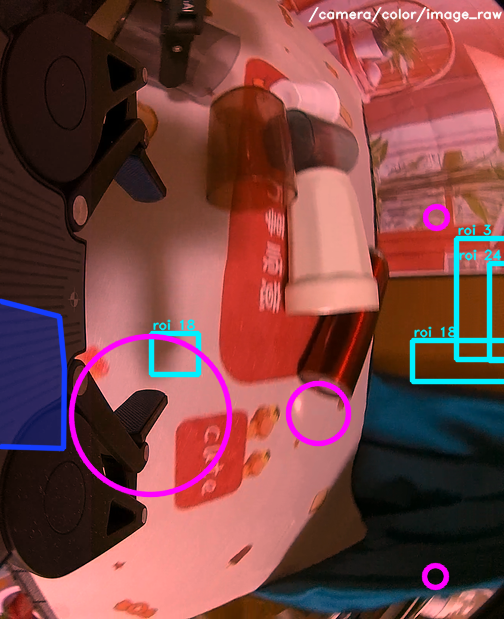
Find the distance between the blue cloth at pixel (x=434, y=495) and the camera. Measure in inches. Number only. 10.6
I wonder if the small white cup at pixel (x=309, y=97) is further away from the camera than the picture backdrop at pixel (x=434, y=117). No
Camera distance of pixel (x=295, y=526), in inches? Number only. 12.3
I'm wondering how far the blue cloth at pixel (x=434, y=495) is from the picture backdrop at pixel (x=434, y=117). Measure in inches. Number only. 30.9
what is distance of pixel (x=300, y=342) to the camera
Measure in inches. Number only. 11.8
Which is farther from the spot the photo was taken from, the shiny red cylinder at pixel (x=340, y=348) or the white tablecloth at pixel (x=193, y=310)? shiny red cylinder
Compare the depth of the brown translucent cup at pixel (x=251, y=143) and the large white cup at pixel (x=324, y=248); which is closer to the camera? brown translucent cup
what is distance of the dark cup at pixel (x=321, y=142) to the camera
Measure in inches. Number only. 9.2
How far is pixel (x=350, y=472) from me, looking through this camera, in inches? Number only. 16.2
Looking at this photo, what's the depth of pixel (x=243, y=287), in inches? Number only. 9.7
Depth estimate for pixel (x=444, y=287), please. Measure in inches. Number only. 19.7
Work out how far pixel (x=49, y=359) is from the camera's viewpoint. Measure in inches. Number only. 1.9
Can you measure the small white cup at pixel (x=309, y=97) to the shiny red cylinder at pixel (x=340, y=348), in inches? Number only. 10.4
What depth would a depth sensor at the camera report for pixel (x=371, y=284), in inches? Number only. 8.9
